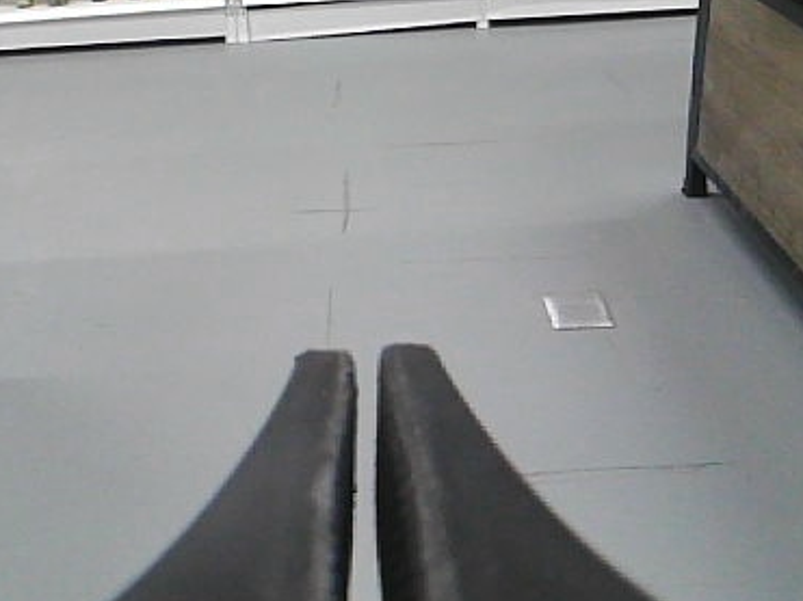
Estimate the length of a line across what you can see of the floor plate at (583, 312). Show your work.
Actual span ~ 11.6 cm
Endpoints: (546, 312), (609, 312)
Apparent span = 609 - 546 = 63 px
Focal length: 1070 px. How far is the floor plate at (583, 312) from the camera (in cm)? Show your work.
Depth = focal length * actual span / apparent span = 1070 * 11.6 / 63 = 197.0 cm
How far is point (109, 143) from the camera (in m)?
3.041
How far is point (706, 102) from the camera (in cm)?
231.4
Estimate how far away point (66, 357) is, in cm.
196.4
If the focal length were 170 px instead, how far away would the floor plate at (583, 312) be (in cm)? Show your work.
Depth = focal length * actual span / apparent span = 170 * 11.6 / 63 = 31.3 cm
